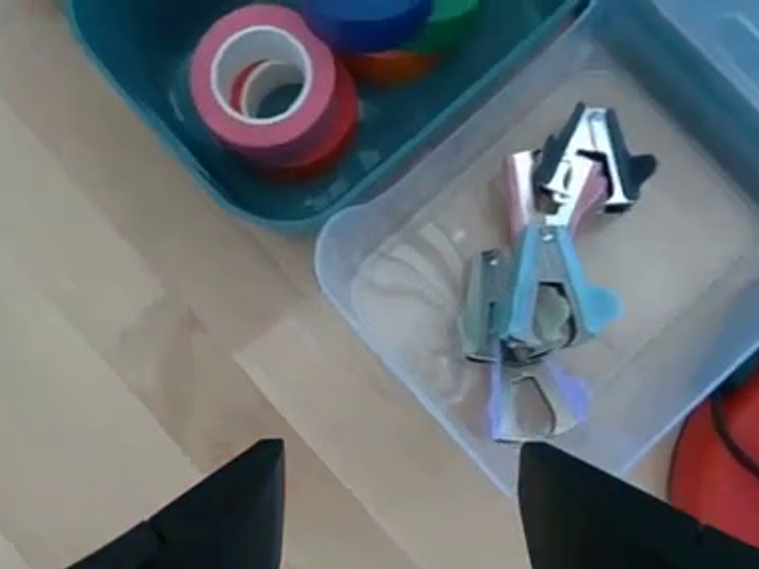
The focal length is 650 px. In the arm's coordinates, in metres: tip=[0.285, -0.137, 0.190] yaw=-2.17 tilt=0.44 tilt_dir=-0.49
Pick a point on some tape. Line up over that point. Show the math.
Tape: at (263, 33)
Going straight down, the gripper lands at: (390, 429)
Gap right in the picture ≈ -0.054 m
Gap up in the picture ≈ 0.166 m
Picture right, in the arm's axes = (cos(yaw), sin(yaw)) = (cos(-2.17), sin(-2.17)) = (-0.564, -0.826)
Picture up, in the arm's axes = (-sin(yaw), cos(yaw)) = (0.826, -0.564)
Move = gap right * picture right + gap up * picture up = -0.054 * (-0.564, -0.826) + 0.166 * (0.826, -0.564) = (0.168, -0.049) m
New position = tip + move = (0.285, -0.137) + (0.168, -0.049) = (0.453, -0.186) m
Length of the move = sqrt(0.168^2 + (-0.049)^2) = 0.175 m
Already lined up (within 0.02 m)? 0.175 >= 0.02, so no
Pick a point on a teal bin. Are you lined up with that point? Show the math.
Teal bin: at (139, 37)
Going straight down, the gripper lands at: (390, 429)
Gap right in the picture ≈ -0.114 m
Gap up in the picture ≈ 0.176 m
Picture right, in the arm's axes = (cos(yaw), sin(yaw)) = (cos(-2.17), sin(-2.17)) = (-0.564, -0.826)
Picture up, in the arm's axes = (-sin(yaw), cos(yaw)) = (0.826, -0.564)
Move = gap right * picture right + gap up * picture up = -0.114 * (-0.564, -0.826) + 0.176 * (0.826, -0.564) = (0.210, -0.005) m
New position = tip + move = (0.285, -0.137) + (0.210, -0.005) = (0.495, -0.142) m
Length of the move = sqrt(0.210^2 + (-0.005)^2) = 0.210 m
Lined up (within 0.02 m)? 0.210 >= 0.02, so no
